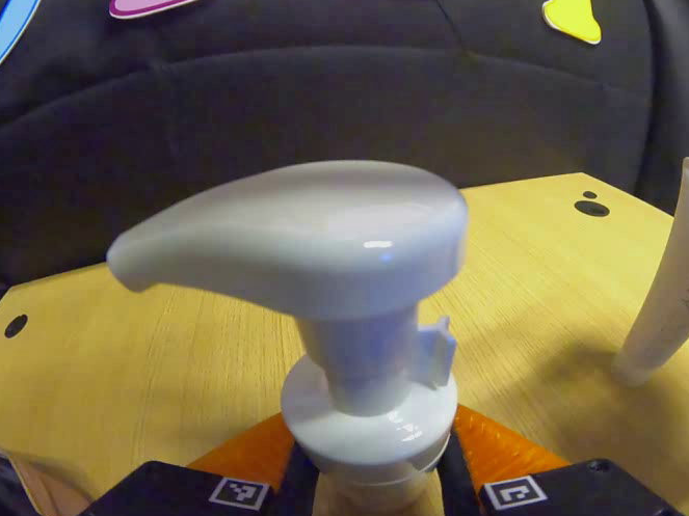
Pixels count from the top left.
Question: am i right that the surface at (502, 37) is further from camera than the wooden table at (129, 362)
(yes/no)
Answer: yes

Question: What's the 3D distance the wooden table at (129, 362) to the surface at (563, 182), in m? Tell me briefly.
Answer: The 3D distance between the wooden table at (129, 362) and the surface at (563, 182) comes to 0.619 m.

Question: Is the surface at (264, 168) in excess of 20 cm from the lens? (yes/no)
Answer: yes

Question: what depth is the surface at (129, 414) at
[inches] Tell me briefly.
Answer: The depth of the surface at (129, 414) is 7.4 in.

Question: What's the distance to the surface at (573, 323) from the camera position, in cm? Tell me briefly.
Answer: The z-distance from the camera to the surface at (573, 323) is 21.1 cm.

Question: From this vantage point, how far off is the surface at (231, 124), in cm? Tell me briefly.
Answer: Measured from the camera, the surface at (231, 124) is 30.1 cm away.

